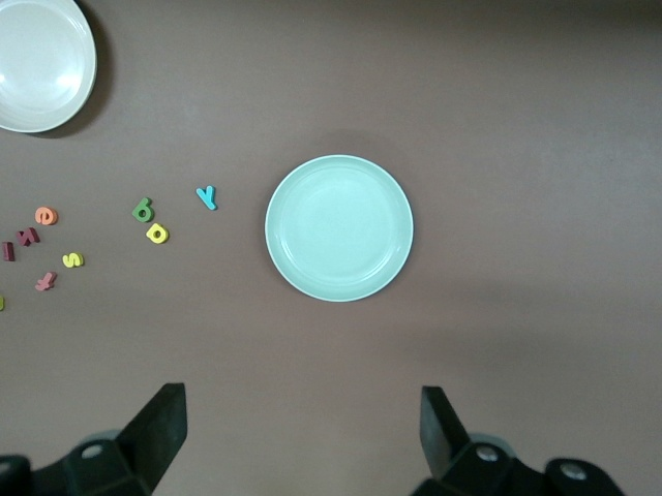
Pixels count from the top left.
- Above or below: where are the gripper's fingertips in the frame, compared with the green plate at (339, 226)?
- below
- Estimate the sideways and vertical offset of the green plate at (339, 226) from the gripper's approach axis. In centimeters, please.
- 2.3 cm right, then 4.5 cm up
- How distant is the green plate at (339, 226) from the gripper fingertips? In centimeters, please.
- 40.6 cm
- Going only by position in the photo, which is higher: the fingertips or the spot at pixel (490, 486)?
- the fingertips
